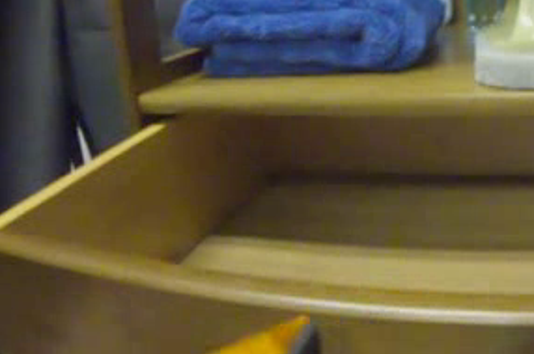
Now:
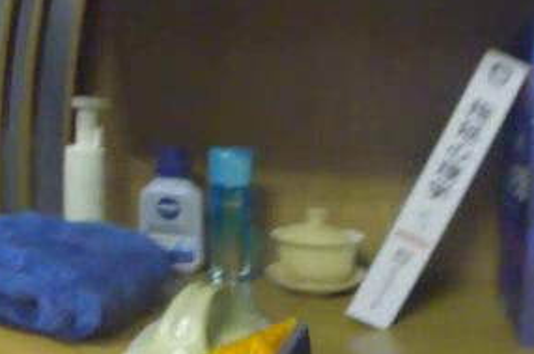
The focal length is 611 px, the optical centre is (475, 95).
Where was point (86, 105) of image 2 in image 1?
out of view
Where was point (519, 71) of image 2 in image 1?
out of view
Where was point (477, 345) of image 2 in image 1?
out of view
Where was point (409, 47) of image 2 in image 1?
out of view
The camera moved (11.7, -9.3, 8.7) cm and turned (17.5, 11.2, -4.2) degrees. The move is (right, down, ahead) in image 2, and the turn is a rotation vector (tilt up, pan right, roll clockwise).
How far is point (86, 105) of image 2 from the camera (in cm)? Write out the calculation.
Match in image 1: out of view, so can't triangulate
Estimated depth: about 49.4 cm
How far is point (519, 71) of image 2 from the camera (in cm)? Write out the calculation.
Match in image 1: out of view, so can't triangulate
Estimated depth: about 44.0 cm
